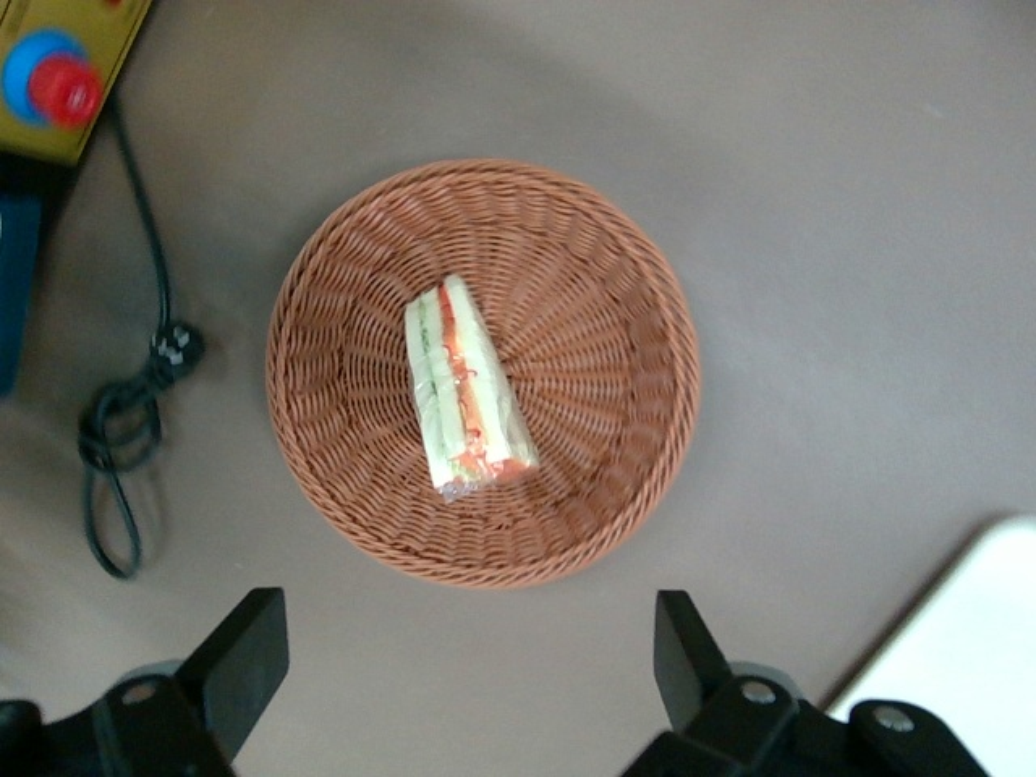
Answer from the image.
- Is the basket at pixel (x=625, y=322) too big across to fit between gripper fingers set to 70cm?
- nope
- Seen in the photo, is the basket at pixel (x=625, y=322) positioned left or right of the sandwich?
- right
